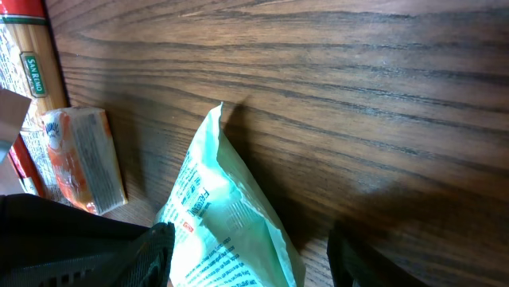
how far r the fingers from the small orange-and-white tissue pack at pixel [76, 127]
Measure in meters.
Roughly 0.141 m
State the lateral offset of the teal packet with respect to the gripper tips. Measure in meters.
Left 0.006 m
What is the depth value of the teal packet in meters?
Roughly 0.095 m
